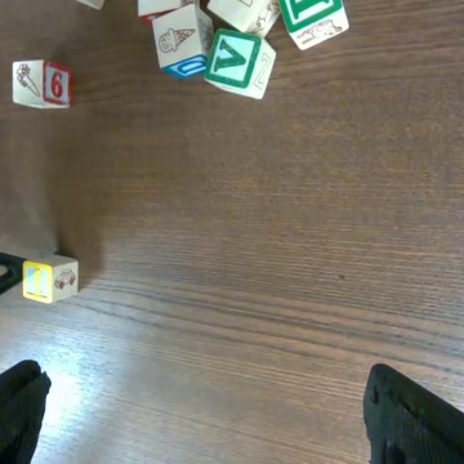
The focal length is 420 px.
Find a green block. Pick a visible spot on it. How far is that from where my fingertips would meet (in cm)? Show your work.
Where the fingertips would meet: at (201, 384), depth: about 9.5 cm
Green block: at (236, 45), depth: about 24.1 cm
Ahead = object depth - fingertip depth = 24.1 - 9.5 = 14.6 cm
Right of the fingertips: about 2.0 cm
Down from the fingertips: about -14.1 cm
Distance = sqrt(ahead^2 + right^2 + down^2) = sqrt(14.6^2 + 2.0^2 + (-14.1)^2) = 20.4 cm
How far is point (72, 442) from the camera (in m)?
0.370
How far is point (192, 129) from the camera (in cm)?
29.2
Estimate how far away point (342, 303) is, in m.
0.261
